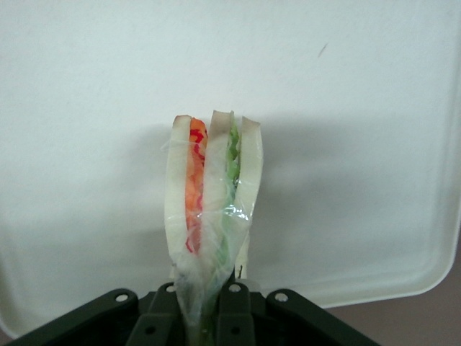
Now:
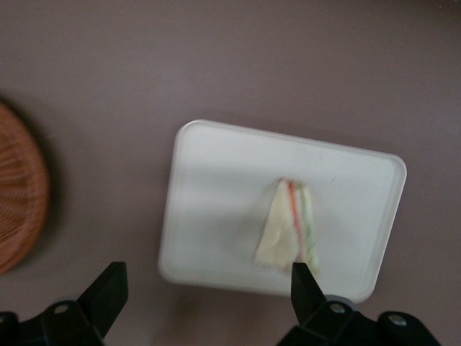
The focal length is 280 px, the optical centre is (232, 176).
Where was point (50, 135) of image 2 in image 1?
out of view
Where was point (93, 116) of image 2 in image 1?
out of view
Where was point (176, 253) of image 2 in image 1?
[35, 291]
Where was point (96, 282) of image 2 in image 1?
on the gripper
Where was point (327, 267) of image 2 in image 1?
[351, 243]
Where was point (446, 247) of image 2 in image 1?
out of view
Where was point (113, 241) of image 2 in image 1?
out of view
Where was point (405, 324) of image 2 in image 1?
on the gripper
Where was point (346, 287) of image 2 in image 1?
[398, 269]
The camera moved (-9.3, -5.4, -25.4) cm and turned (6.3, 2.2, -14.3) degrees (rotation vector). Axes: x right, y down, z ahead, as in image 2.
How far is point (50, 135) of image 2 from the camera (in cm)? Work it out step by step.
In image 1: out of view, so can't triangulate
Depth by eye: about 41.2 cm
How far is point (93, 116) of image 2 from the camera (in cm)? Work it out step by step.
In image 1: out of view, so can't triangulate
Depth by eye: about 41.3 cm
